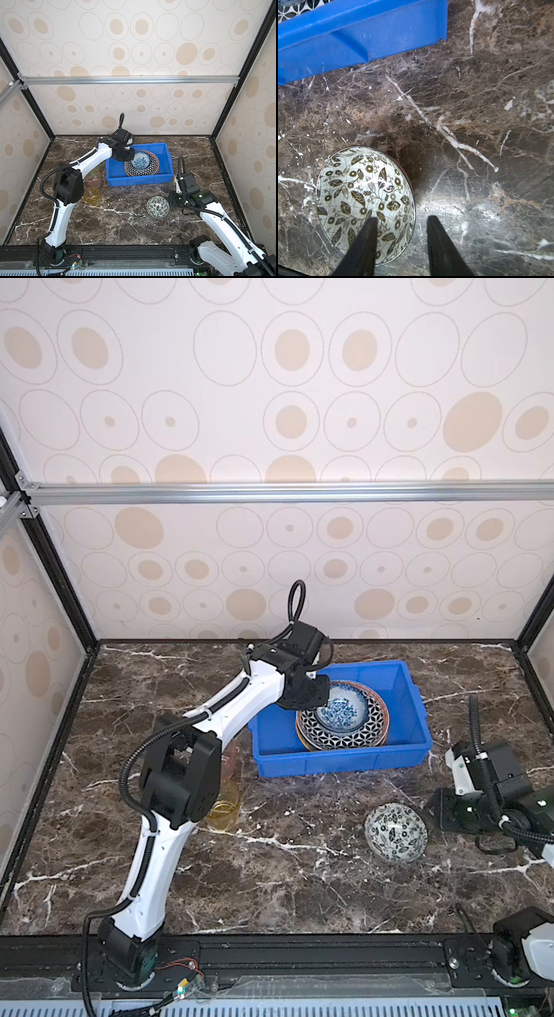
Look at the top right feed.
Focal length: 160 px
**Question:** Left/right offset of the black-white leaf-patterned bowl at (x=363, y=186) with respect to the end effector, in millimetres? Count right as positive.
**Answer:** -51

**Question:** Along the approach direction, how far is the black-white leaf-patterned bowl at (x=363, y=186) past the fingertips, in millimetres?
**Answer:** 101

